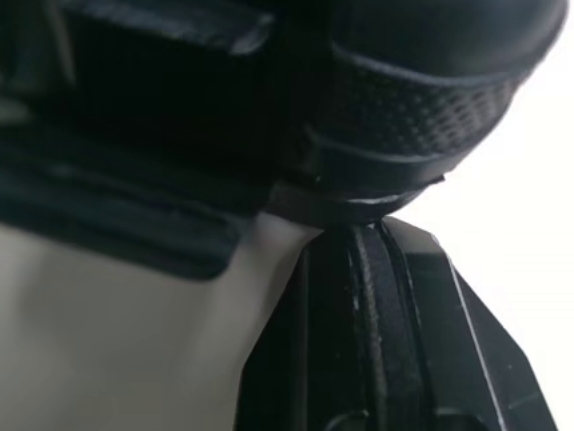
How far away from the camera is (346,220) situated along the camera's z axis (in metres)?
0.08

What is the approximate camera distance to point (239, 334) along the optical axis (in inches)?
3.43

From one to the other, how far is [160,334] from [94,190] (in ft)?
0.12

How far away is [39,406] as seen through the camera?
0.08 m

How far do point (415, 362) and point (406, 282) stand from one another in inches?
0.46

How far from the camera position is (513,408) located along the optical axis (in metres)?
0.06

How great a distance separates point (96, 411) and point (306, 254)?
0.04m

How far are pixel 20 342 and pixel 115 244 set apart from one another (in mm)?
38

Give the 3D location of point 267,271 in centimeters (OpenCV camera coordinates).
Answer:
(-0.3, 0.9, 8.6)

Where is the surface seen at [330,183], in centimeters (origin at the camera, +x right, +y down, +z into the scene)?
(0.5, -0.4, 6.2)

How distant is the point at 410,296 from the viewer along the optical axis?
2.58 inches

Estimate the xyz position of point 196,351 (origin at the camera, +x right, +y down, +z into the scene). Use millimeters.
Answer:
(-14, 21, 86)

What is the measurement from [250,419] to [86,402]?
0.04 m

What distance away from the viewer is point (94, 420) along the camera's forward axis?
0.271 ft

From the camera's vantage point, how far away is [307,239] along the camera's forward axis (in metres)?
0.09

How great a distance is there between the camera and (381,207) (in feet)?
0.24

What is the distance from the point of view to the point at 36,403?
8.3cm
